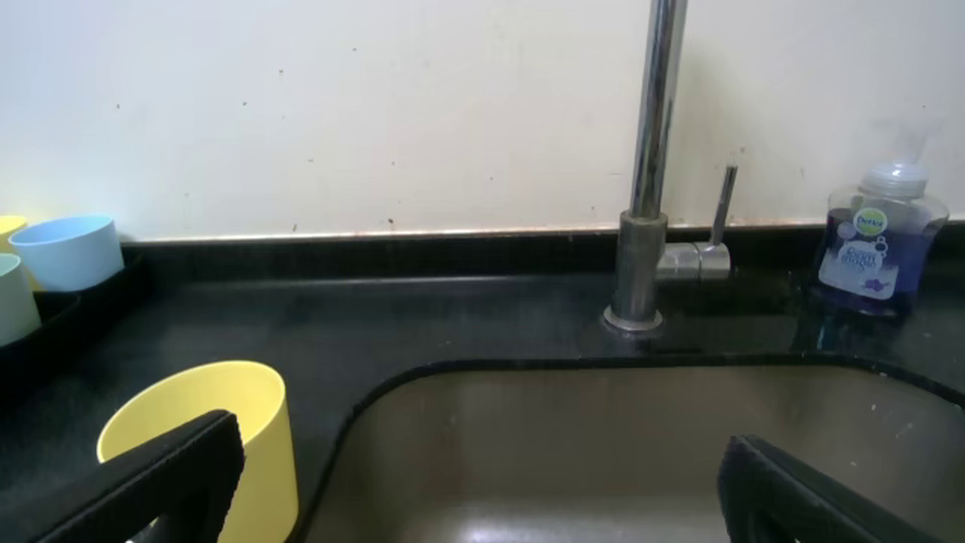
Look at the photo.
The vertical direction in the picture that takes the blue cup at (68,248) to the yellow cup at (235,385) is down.
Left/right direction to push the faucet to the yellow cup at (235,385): left.
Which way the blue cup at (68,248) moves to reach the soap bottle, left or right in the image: right.
